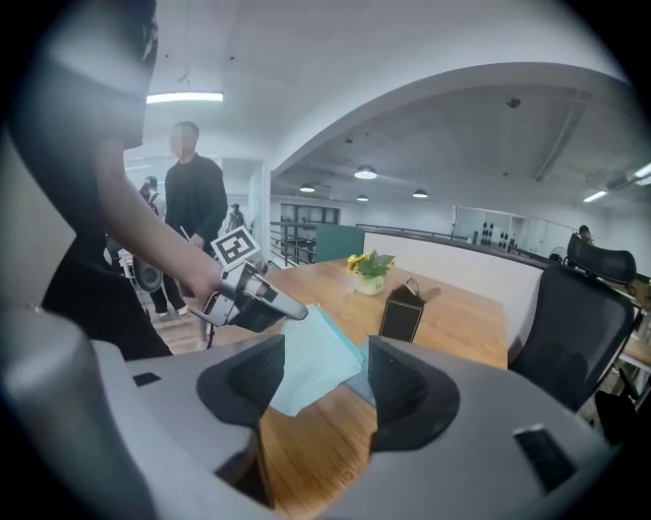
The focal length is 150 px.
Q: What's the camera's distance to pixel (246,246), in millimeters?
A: Pixel (246,246) sits about 230 mm away.
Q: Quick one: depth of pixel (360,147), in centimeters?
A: Around 324.6 cm.
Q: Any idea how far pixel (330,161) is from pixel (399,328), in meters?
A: Approximately 4.769 m.
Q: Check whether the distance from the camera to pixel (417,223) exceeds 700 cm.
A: no
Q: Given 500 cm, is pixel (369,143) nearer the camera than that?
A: yes
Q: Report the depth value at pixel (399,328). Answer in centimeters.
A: Roughly 33.8 cm.
